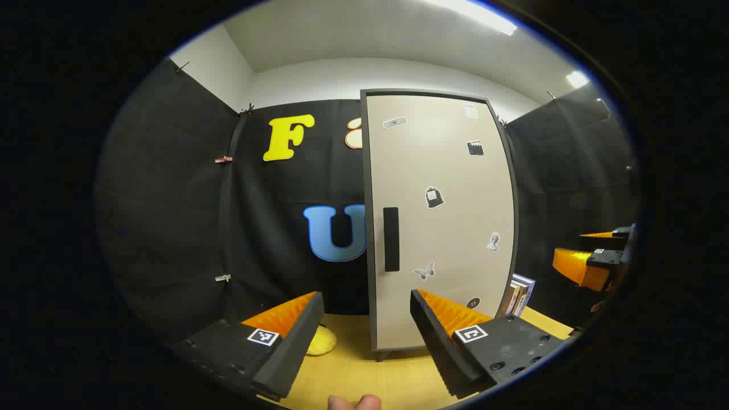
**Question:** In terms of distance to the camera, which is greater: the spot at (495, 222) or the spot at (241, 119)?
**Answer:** The spot at (241, 119)

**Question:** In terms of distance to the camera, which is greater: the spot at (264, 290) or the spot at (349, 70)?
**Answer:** The spot at (349, 70)

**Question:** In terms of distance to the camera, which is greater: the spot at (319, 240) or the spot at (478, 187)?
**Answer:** The spot at (319, 240)

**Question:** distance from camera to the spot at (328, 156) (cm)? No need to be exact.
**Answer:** About 84 centimetres

